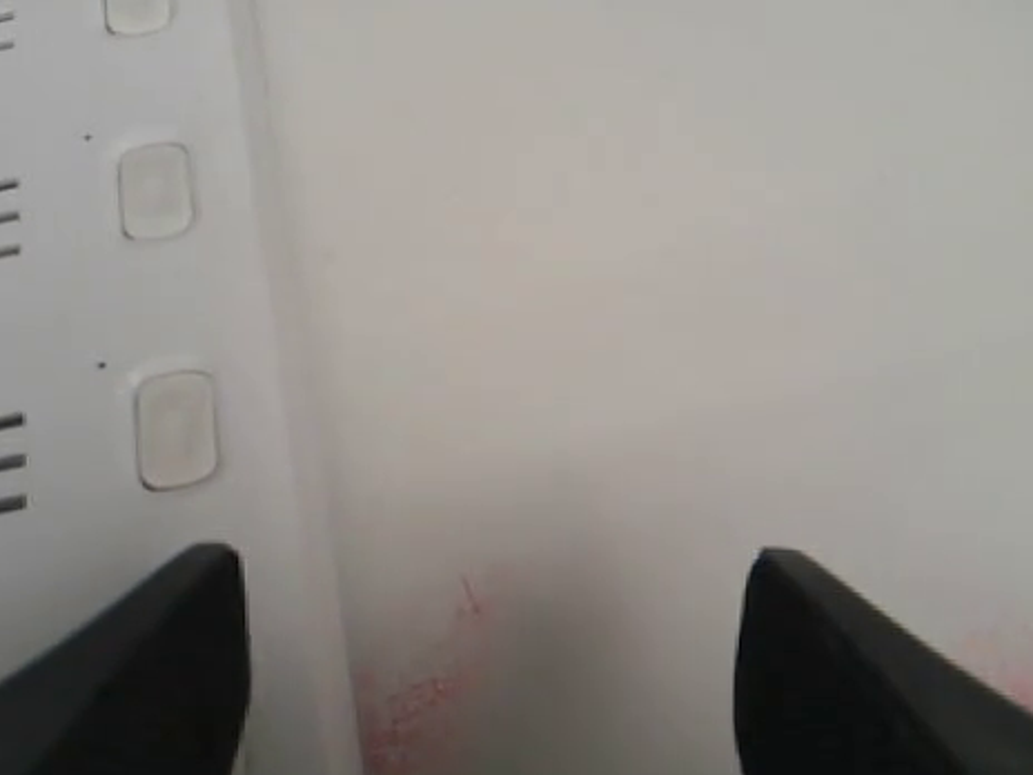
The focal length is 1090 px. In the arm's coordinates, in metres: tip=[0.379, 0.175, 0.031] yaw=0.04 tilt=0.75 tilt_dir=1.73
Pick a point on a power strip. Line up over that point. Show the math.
Power strip: at (58, 366)
Going straight down, the gripper lands at: (517, 722)
Gap right in the picture ≈ -0.066 m
Gap up in the picture ≈ 0.048 m
Picture right, in the arm's axes = (cos(yaw), sin(yaw)) = (cos(0.04), sin(0.04)) = (0.999, 0.040)
Picture up, in the arm's axes = (-sin(yaw), cos(yaw)) = (-0.040, 0.999)
Move = gap right × picture right + gap up × picture up = -0.066 × (0.999, 0.040) + 0.048 × (-0.040, 0.999) = (-0.068, 0.045) m
Target = tip + move = (0.379, 0.175) + (-0.068, 0.045) = (0.311, 0.220) m
Length of the move = √((-0.068)² + 0.045²) = 0.082 m
Lined up before moving (within 0.02 m)? 0.082 ≥ 0.02, so no
